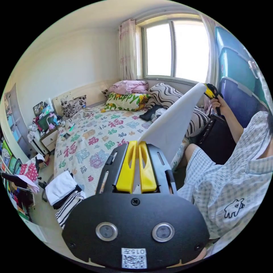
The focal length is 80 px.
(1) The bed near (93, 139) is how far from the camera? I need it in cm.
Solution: I'd say 108.5cm.
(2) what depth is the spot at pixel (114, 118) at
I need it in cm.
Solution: I'd estimate 153.0cm.
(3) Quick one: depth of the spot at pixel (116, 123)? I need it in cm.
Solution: Depth: 136.1cm.
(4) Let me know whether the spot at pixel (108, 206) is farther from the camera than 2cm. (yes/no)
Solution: Yes.
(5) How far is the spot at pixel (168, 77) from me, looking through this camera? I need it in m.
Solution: Maybe 1.557m.
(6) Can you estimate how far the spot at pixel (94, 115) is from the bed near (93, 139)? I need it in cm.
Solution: It's about 99.1cm.
